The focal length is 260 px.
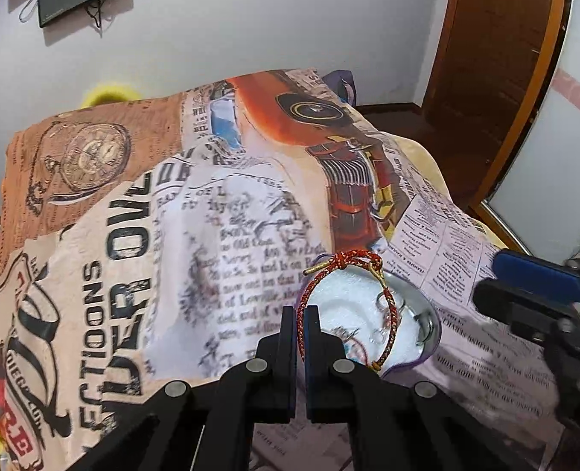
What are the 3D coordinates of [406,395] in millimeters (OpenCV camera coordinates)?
(34, 47, 62)

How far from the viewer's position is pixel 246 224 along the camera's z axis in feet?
0.674

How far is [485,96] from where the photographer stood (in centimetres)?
118.5

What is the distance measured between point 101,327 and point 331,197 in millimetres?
226

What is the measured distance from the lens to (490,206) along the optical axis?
3.212 ft

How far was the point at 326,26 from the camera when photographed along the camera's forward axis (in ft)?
3.476

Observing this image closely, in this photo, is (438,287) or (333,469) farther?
(438,287)

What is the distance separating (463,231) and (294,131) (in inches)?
13.02

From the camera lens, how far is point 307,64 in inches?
47.67

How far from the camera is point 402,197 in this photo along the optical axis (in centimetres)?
26.4

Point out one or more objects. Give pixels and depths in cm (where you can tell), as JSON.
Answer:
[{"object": "printed blanket", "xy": [224, 237], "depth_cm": 19.6}, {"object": "red-and-gold cord bracelet", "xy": [345, 301]}]

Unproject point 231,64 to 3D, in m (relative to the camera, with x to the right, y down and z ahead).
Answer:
(-0.284, -0.820, 1.041)

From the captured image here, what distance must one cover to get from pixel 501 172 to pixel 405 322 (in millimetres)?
1125

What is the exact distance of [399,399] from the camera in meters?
0.061

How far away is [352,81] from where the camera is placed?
3.780ft

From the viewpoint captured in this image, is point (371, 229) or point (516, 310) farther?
point (371, 229)

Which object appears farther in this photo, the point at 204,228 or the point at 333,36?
the point at 333,36

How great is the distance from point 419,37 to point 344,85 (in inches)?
36.41
